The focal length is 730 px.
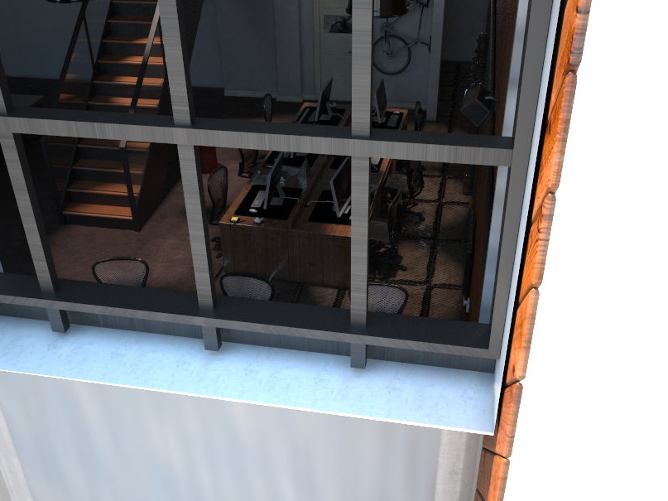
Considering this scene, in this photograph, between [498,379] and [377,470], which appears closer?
[498,379]

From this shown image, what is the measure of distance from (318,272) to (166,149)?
3505mm

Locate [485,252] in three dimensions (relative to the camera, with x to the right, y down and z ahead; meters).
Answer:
(0.87, 0.01, 4.25)

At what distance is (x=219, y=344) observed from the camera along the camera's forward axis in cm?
308

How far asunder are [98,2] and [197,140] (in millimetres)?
9431

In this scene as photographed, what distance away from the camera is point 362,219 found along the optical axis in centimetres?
260

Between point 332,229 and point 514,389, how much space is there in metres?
6.53

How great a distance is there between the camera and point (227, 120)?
8.43ft

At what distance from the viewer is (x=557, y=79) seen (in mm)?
1903

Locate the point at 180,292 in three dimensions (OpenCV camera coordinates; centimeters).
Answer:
(-64, 18, 306)

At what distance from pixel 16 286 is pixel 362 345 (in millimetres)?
1501

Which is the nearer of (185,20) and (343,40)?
(185,20)

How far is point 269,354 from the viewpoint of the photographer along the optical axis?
309 centimetres

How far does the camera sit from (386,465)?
12.3ft

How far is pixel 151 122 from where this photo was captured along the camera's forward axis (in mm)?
2558

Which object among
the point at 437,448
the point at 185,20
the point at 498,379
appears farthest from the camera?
the point at 185,20

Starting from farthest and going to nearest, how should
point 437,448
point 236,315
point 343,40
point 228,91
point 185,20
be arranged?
point 228,91 → point 343,40 → point 185,20 → point 437,448 → point 236,315

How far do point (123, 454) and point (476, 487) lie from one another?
1.94m

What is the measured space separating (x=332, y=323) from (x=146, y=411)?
150cm

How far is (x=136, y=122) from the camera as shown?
2.57 m

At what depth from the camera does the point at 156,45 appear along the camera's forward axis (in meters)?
10.3

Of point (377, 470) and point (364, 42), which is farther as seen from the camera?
point (377, 470)

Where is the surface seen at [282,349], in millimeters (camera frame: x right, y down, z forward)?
(-219, 424, 3120)
